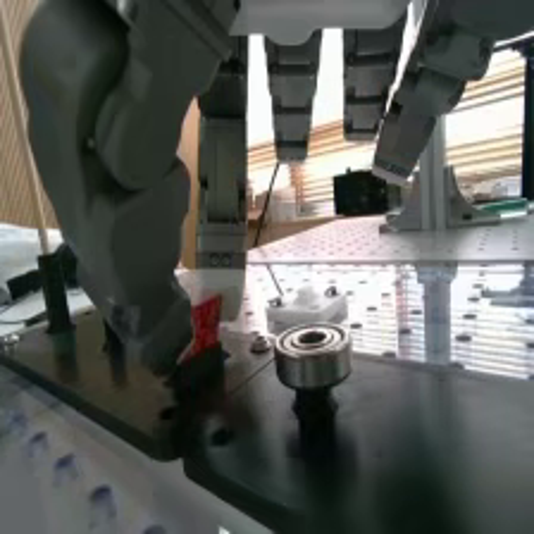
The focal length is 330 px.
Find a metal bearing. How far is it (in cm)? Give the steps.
Location: (311, 356)
Edges: (277, 357), (349, 357)
Apparent span = 349 - 277 = 72 px
Real span ~ 2.1 cm
Distance from the camera = focal length * real span / apparent span = 330 * 2.1 / 72 = 9.6 cm
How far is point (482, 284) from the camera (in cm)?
20.7
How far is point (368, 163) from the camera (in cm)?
264.8
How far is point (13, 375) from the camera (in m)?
0.188
